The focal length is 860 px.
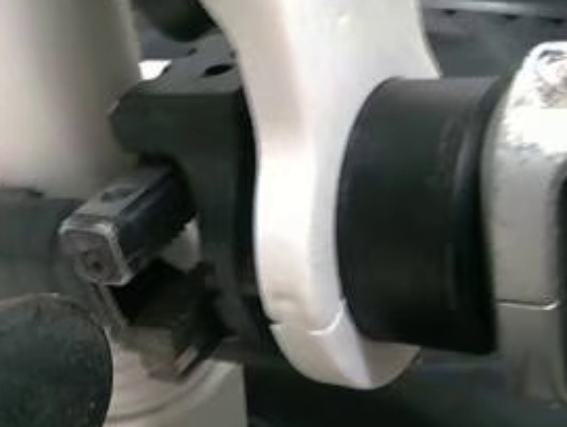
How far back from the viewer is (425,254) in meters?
0.133

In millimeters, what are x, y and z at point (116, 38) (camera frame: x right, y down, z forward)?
(-35, -37, 185)

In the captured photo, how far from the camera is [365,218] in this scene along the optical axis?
138 millimetres

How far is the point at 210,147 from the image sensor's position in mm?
148

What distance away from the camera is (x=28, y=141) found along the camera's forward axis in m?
0.191

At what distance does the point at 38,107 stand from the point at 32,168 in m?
0.016

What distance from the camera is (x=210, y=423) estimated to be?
0.688 feet

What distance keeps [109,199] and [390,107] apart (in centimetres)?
5.3

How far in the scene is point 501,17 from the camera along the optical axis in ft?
1.673

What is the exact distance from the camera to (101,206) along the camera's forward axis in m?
0.153

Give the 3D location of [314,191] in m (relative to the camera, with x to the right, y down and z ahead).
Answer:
(0.005, -0.003, 0.136)

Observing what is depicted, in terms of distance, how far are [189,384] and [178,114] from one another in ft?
0.253

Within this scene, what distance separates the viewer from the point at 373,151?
0.138m

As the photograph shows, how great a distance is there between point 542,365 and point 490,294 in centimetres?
1.4

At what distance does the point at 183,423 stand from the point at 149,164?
6.8cm

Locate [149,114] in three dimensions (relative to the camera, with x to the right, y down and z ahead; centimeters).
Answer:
(-2.4, -1.8, 15.9)

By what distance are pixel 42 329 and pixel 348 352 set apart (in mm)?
78

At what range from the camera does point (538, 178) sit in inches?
4.76

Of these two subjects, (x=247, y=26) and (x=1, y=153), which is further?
(x=1, y=153)
